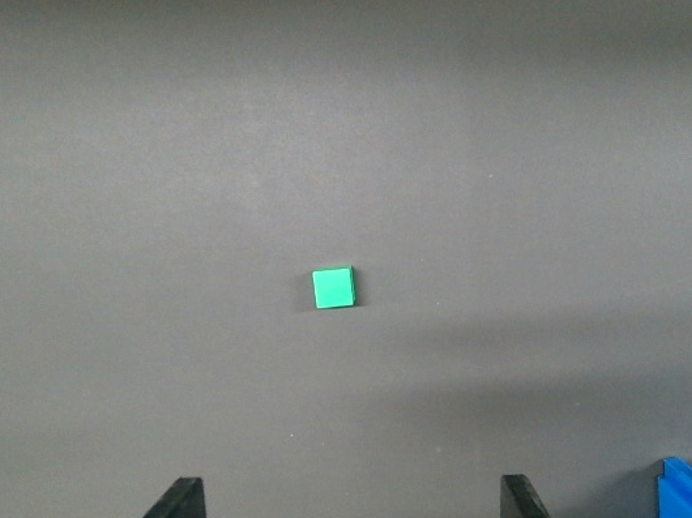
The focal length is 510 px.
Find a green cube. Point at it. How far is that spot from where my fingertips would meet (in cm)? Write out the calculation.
Where the fingertips would meet: at (354, 509), depth ≈ 16.4 cm
Green cube: at (332, 281), depth ≈ 49.9 cm
Ahead = object depth − fingertip depth = 49.9 − 16.4 = 33.5 cm
Right of the fingertips ≈ -4.3 cm
Down from the fingertips ≈ -9.9 cm
Straight-line distance = √(ahead² + right² + down²) = √(33.5² + (-4.3)² + (-9.9)²) = 35.2 cm
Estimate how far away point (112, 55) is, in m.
0.475
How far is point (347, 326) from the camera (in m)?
0.525
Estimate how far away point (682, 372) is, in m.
0.535
